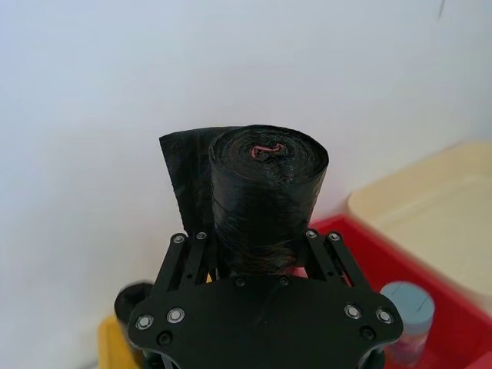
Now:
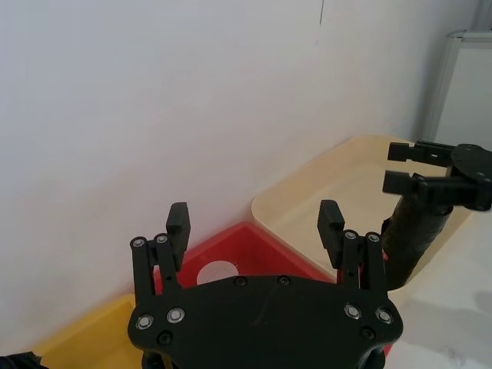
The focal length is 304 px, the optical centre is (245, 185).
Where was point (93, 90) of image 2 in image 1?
[229, 75]
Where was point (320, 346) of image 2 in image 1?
on the gripper
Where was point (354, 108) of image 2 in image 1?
[466, 110]
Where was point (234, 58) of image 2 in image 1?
[350, 52]
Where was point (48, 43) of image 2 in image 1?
[204, 34]
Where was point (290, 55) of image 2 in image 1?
[403, 51]
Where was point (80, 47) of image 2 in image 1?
[225, 37]
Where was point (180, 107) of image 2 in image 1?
[296, 96]
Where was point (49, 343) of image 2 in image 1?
hidden
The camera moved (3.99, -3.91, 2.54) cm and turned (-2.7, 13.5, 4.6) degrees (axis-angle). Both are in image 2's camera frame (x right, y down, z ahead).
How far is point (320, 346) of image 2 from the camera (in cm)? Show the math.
In image 1: it moves with the camera, so can't triangulate
Estimated depth ≈ 9.1 cm
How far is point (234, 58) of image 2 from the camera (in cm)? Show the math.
In image 1: (350, 52)
Lens distortion: small
Corrected for the turn = (350, 52) rotated by (2.7, -13.5, -4.6) degrees = (265, 36)
Disparity in x = 265 - 234 = 31 px
Pixels from centre = 265 - 245 = 20 px
Depth = (focal length · move right - pixels from centre · move ahead) / disparity = (304 · 3.99 - 20 · 2.54) / 31 = (1212.96 - 50.8) / 31 = 1162.16 / 31 = 37.5 cm
